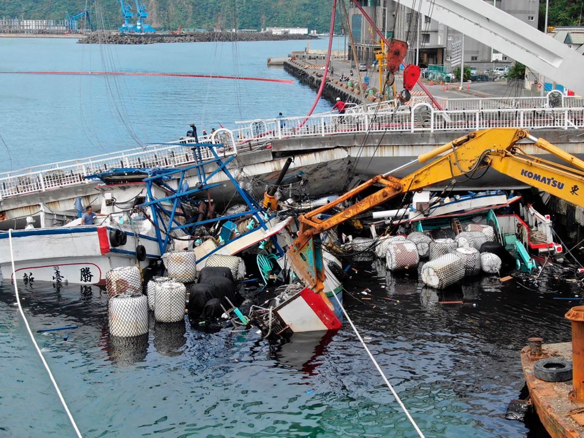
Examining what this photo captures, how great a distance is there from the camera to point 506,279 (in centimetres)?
2513

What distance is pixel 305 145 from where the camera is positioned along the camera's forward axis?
31229mm

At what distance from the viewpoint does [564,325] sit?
20976 mm

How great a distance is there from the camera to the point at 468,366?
60.9 feet

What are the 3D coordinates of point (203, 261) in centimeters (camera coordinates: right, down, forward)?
(-319, 154, 2594)

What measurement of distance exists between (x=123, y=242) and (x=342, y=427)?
12351mm

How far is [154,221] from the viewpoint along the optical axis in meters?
27.4

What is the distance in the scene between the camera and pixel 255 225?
26734mm

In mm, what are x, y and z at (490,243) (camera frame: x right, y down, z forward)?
(7386, 916, 26442)

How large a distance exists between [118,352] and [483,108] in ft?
79.8

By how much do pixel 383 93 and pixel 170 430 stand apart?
21.2 metres

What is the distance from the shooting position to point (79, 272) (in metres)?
25.8

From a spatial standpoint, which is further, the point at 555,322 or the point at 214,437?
the point at 555,322

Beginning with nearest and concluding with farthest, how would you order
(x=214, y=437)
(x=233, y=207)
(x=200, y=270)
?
(x=214, y=437)
(x=200, y=270)
(x=233, y=207)

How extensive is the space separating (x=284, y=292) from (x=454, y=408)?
22.7ft

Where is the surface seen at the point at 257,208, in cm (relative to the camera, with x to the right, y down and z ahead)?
(-123, -39, 2557)

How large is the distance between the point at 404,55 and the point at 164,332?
18701 mm

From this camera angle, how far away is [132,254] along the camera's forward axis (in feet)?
85.9

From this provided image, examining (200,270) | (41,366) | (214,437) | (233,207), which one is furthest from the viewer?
(233,207)

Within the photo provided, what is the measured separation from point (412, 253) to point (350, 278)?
2.46 metres

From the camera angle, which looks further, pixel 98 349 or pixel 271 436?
pixel 98 349

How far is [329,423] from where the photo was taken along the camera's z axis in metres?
16.3

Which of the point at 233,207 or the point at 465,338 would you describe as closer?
the point at 465,338
